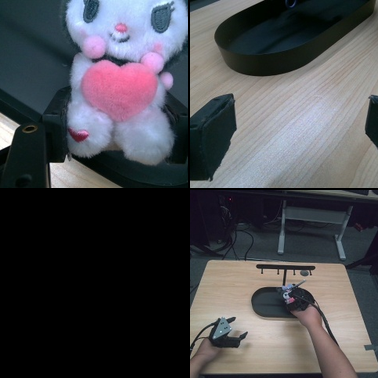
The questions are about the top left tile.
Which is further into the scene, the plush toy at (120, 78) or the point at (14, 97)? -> the point at (14, 97)
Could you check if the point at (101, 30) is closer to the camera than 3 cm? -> no
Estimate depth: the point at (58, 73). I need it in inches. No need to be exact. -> about 6 in
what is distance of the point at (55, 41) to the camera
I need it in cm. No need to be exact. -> about 16 cm
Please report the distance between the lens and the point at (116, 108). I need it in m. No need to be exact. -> about 0.06 m
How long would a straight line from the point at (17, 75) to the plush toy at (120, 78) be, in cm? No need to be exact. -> about 12 cm
